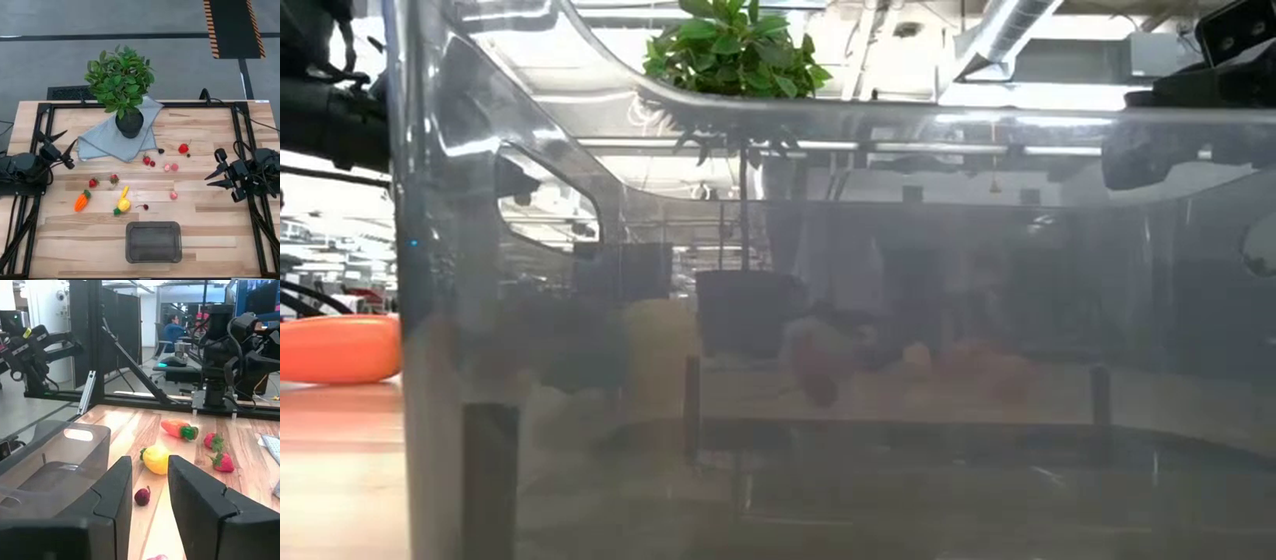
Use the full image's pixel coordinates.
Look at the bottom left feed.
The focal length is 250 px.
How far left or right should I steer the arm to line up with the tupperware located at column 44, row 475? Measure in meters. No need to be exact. left 0.15
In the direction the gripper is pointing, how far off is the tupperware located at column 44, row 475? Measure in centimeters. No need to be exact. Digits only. 28
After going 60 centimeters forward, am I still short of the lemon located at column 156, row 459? no
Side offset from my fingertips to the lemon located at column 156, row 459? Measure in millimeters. right 38
